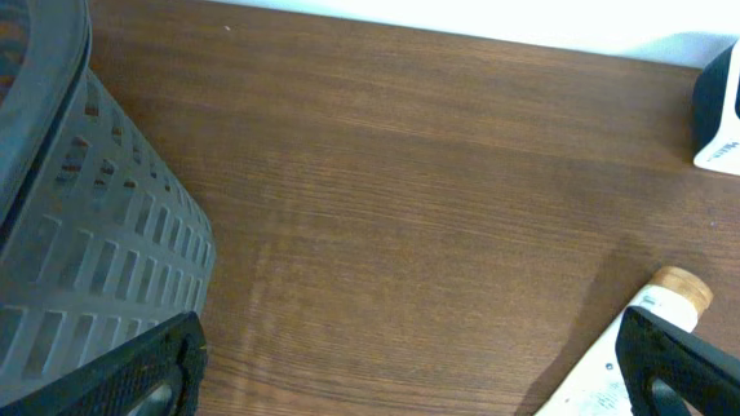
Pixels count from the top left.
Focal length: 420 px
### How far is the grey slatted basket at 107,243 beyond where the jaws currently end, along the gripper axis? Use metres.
0.114 metres

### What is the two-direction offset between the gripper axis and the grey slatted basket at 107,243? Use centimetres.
left 16.3 centimetres; down 5.4 centimetres

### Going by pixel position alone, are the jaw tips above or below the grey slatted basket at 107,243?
below

